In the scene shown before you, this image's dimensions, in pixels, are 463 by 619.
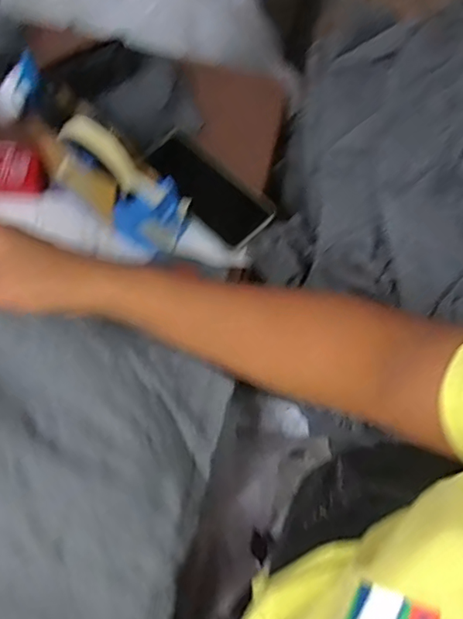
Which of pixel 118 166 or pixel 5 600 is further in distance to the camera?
pixel 118 166

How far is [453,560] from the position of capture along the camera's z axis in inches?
7.95

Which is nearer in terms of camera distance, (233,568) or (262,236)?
(262,236)

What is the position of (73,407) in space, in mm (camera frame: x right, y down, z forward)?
(-138, 85, 464)

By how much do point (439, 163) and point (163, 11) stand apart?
0.52 meters

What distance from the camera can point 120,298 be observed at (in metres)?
0.36

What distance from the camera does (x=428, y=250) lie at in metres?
0.51

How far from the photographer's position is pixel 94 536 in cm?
43.2

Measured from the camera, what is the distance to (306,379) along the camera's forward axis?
35.3 cm

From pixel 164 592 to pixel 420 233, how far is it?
398mm

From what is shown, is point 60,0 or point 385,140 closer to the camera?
point 385,140

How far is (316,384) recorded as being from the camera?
13.86 inches

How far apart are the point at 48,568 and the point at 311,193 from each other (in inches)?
18.79

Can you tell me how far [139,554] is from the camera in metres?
0.44

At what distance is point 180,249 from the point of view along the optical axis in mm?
583

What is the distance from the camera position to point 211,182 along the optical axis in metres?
0.66

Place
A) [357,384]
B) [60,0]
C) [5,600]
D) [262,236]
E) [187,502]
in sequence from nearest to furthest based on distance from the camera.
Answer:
[357,384], [5,600], [187,502], [262,236], [60,0]

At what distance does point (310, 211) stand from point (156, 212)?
0.20 meters

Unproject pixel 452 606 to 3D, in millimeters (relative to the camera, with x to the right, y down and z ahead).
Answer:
(81, 108, 194)

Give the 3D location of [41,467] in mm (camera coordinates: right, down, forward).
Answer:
(-156, 129, 436)

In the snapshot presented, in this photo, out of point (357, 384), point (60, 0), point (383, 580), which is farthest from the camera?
point (60, 0)

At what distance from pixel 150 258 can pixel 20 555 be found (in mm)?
307

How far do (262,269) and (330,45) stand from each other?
35.7 centimetres
